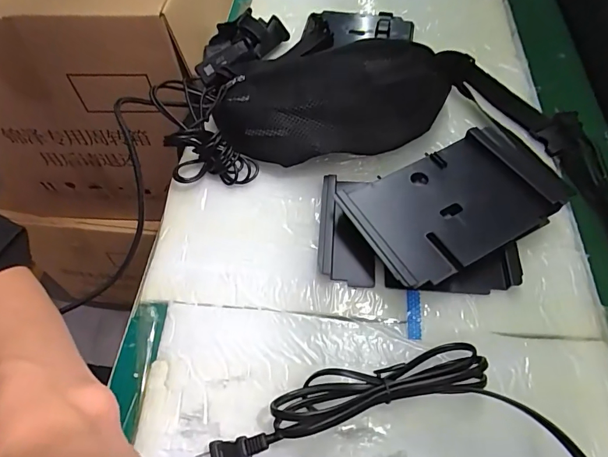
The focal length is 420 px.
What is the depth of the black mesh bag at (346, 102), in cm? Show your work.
Edge pixels: (218, 130), (449, 79)
Actual span ≈ 26.2 cm
Apparent span = √((449 - 218)² + (130 - 79)²) = 237 px
Distance from the camera = focal length · actual span / apparent span = 420 · 26.2 / 237 = 46.4 cm
